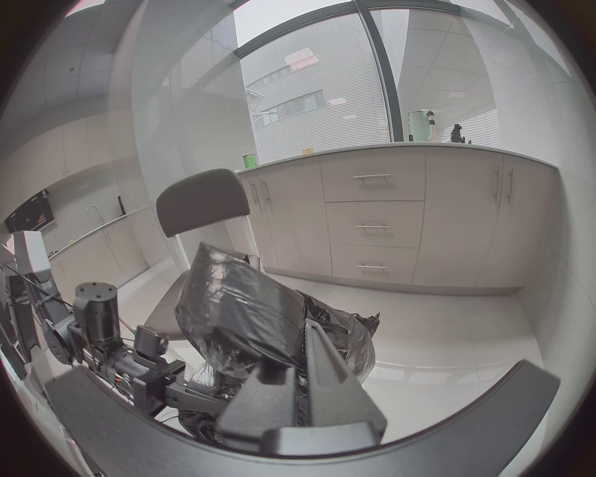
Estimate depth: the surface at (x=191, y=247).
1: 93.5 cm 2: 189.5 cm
1
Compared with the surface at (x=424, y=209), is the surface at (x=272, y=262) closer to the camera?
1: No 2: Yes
1
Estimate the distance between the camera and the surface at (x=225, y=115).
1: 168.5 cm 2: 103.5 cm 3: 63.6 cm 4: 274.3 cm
2
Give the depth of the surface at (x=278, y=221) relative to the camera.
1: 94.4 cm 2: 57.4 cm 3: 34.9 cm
1
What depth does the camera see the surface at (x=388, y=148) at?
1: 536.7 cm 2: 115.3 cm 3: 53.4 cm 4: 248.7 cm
3
